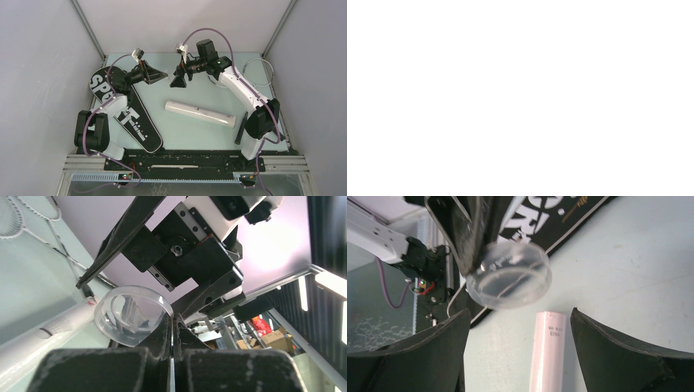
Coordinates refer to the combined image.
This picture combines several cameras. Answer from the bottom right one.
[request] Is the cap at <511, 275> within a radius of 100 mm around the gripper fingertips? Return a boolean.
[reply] True
